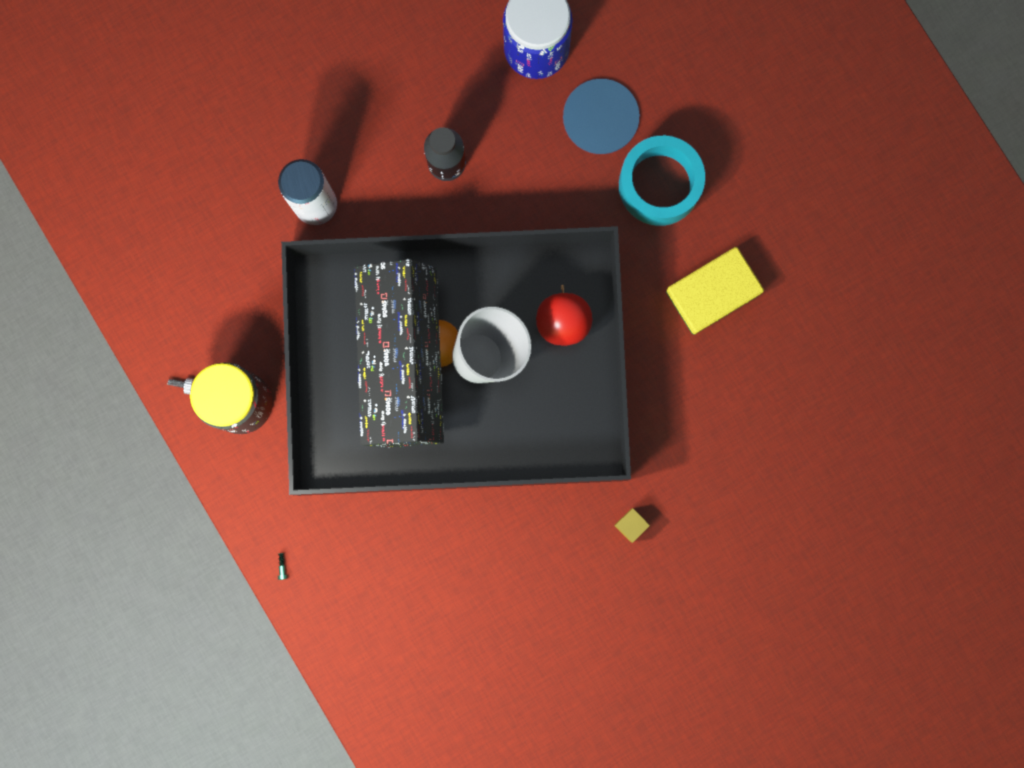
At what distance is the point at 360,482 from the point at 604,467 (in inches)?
11.71

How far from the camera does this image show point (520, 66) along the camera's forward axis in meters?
1.876

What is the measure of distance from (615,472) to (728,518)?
0.148m

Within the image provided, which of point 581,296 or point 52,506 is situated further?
point 52,506

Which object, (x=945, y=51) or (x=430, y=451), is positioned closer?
(x=430, y=451)

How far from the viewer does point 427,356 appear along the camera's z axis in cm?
178.2

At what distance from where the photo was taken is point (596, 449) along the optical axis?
187.1cm

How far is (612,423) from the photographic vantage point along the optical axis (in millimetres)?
1874

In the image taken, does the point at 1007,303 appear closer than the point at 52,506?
Yes

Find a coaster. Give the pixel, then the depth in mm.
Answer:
[601, 116], 1907 mm

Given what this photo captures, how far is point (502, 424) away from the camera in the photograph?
1.875 meters

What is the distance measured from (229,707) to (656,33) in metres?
1.440

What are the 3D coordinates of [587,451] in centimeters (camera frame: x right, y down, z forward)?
(9.2, 8.2, 187.1)

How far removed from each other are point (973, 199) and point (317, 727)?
57.74 inches

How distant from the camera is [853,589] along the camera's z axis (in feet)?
6.094

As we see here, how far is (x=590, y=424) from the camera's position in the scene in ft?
6.148

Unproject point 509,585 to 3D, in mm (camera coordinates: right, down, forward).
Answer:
(-3, 244, 1860)

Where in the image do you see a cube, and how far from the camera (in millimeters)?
(631,525), 1837 millimeters

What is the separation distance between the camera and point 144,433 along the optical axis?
8.993 feet
